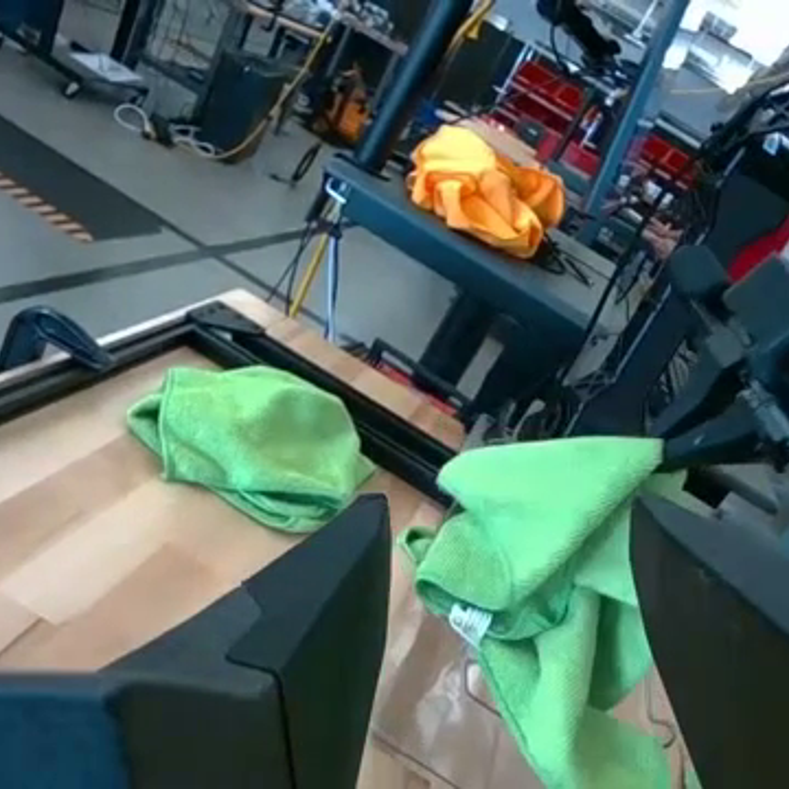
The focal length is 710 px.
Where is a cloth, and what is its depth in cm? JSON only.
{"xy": [498, 198], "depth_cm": 99.6}
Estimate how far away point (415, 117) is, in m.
1.024
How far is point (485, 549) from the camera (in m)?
0.371
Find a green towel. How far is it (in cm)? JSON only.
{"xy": [250, 437], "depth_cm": 54.3}
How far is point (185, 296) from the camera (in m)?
2.677
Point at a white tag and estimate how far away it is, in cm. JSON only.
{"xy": [470, 621], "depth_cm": 37.0}
